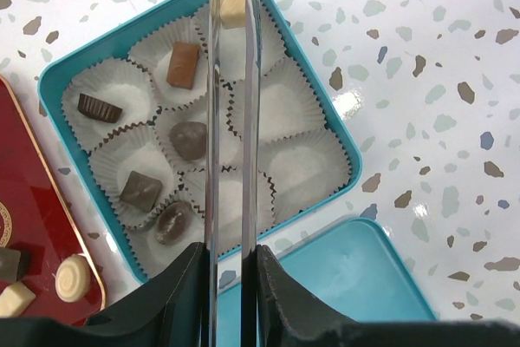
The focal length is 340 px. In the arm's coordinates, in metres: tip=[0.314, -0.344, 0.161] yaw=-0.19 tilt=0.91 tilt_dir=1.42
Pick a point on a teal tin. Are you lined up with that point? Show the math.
Teal tin: at (114, 44)
Going straight down, the gripper lands at: (243, 234)
Error right in the image ≈ -0.100 m
Error up in the image ≈ 0.148 m
Image right, in the arm's axes = (cos(yaw), sin(yaw)) = (cos(-0.19), sin(-0.19)) = (0.982, -0.189)
Image up, in the arm's axes = (-sin(yaw), cos(yaw)) = (0.189, 0.982)
Move = error right × image right + error up × image up = -0.100 × (0.982, -0.189) + 0.148 × (0.189, 0.982) = (-0.070, 0.164) m
New position = tip + move = (0.314, -0.344) + (-0.070, 0.164) = (0.244, -0.180) m
Distance to move = √((-0.070)² + 0.164²) = 0.178 m
Lined up (within 0.02 m)? 0.178 ≥ 0.02, so no
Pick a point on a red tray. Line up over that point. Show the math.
Red tray: at (16, 209)
Going straight down, the gripper lands at: (243, 234)
Error right in the image ≈ -0.200 m
Error up in the image ≈ 0.021 m
Image right, in the arm's axes = (cos(yaw), sin(yaw)) = (cos(-0.19), sin(-0.19)) = (0.982, -0.189)
Image up, in the arm's axes = (-sin(yaw), cos(yaw)) = (0.189, 0.982)
Move = error right × image right + error up × image up = -0.200 × (0.982, -0.189) + 0.021 × (0.189, 0.982) = (-0.192, 0.058) m
New position = tip + move = (0.314, -0.344) + (-0.192, 0.058) = (0.122, -0.286) m
Distance to move = √((-0.192)² + 0.058²) = 0.201 m
Lined up to begin with (within 0.02 m)? 0.201 ≥ 0.02, so no
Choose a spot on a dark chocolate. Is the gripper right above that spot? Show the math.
Dark chocolate: at (141, 190)
Going straight down, the gripper lands at: (243, 234)
Error right in the image ≈ -0.082 m
Error up in the image ≈ 0.035 m
Image right, in the arm's axes = (cos(yaw), sin(yaw)) = (cos(-0.19), sin(-0.19)) = (0.982, -0.189)
Image up, in the arm's axes = (-sin(yaw), cos(yaw)) = (0.189, 0.982)
Move = error right × image right + error up × image up = -0.082 × (0.982, -0.189) + 0.035 × (0.189, 0.982) = (-0.074, 0.050) m
New position = tip + move = (0.314, -0.344) + (-0.074, 0.050) = (0.240, -0.294) m
Distance to move = √((-0.074)² + 0.050²) = 0.089 m
Lined up (within 0.02 m)? 0.089 ≥ 0.02, so no
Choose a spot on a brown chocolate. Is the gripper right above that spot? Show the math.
Brown chocolate: at (184, 60)
Going straight down, the gripper lands at: (243, 234)
Error right in the image ≈ -0.049 m
Error up in the image ≈ 0.143 m
Image right, in the arm's axes = (cos(yaw), sin(yaw)) = (cos(-0.19), sin(-0.19)) = (0.982, -0.189)
Image up, in the arm's axes = (-sin(yaw), cos(yaw)) = (0.189, 0.982)
Move = error right × image right + error up × image up = -0.049 × (0.982, -0.189) + 0.143 × (0.189, 0.982) = (-0.021, 0.150) m
New position = tip + move = (0.314, -0.344) + (-0.021, 0.150) = (0.293, -0.194) m
Distance to move = √((-0.021)² + 0.150²) = 0.151 m
Lined up (within 0.02 m)? 0.151 ≥ 0.02, so no
